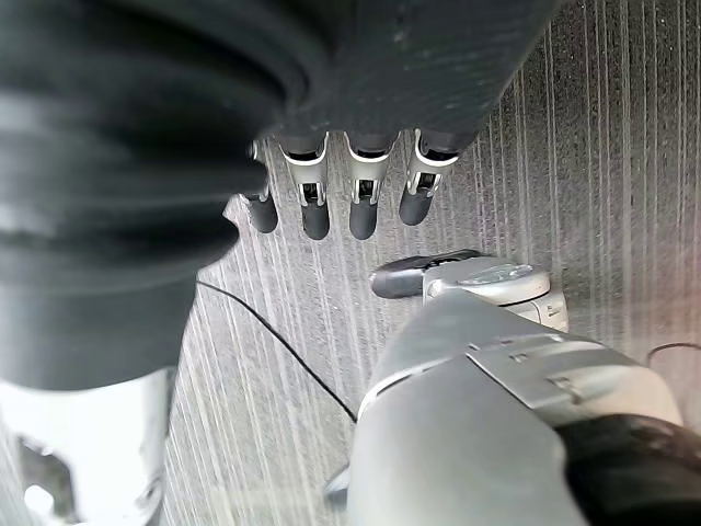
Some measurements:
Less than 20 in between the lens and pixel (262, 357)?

no

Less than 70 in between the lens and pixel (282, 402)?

yes

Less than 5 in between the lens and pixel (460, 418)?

yes

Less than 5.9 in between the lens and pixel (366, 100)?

yes

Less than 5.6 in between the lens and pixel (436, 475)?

yes

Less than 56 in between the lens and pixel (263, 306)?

yes

